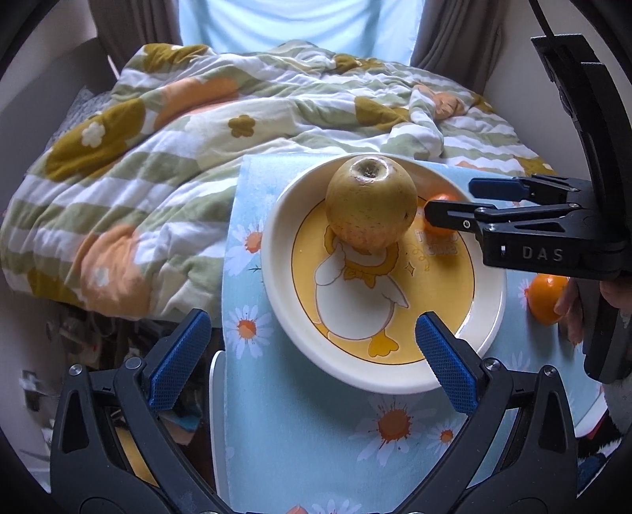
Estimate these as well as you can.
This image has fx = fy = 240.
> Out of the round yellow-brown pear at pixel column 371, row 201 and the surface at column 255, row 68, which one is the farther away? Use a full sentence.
Of the two, the round yellow-brown pear at pixel column 371, row 201 and the surface at column 255, row 68, the farther is the surface at column 255, row 68.
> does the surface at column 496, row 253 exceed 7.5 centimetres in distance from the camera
Yep
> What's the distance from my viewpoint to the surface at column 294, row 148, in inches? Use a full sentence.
Relative to the camera, the surface at column 294, row 148 sits at a depth of 20.1 inches.
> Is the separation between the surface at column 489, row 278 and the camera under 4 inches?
Nope
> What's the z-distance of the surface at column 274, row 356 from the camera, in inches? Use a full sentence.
The surface at column 274, row 356 appears at a camera distance of 6.1 inches.
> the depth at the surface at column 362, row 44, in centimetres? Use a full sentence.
The surface at column 362, row 44 has a depth from the camera of 101.8 centimetres.
